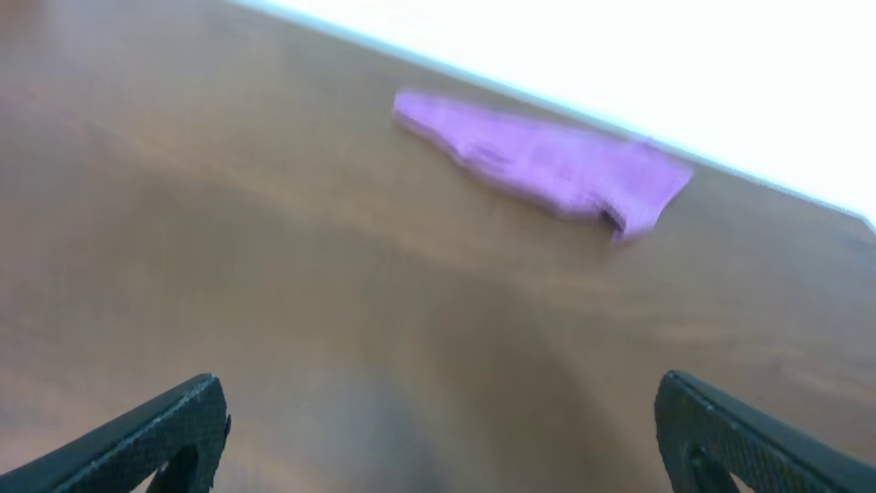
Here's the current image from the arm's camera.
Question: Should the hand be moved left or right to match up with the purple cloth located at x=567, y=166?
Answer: Right

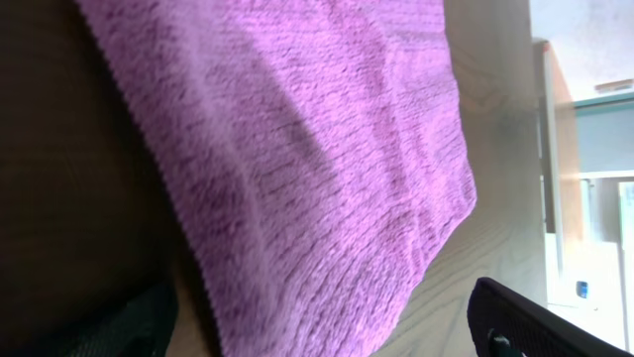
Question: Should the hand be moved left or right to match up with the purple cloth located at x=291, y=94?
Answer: Left

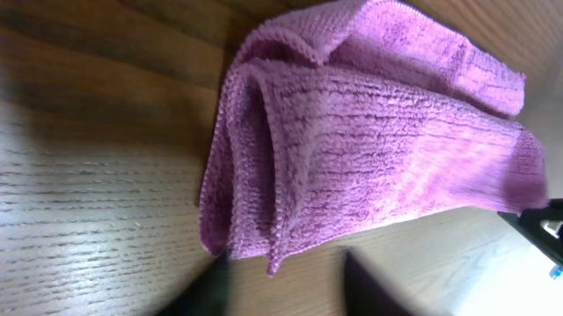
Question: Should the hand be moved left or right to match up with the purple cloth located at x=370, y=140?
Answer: Right

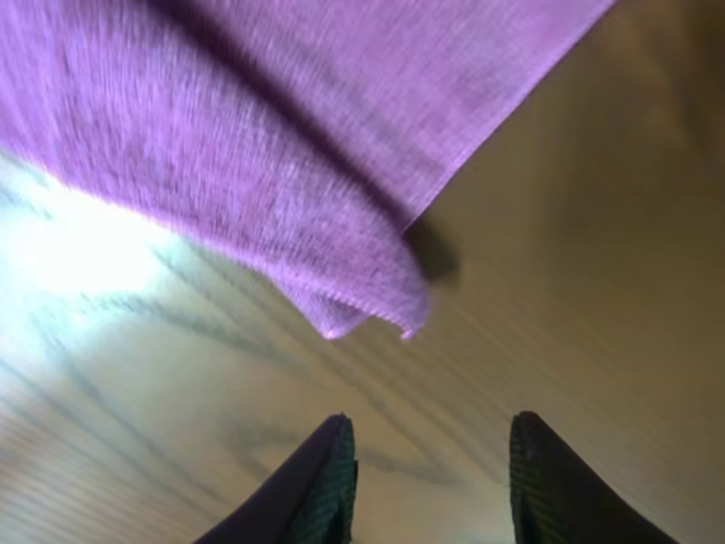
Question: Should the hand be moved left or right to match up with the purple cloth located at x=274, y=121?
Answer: Left

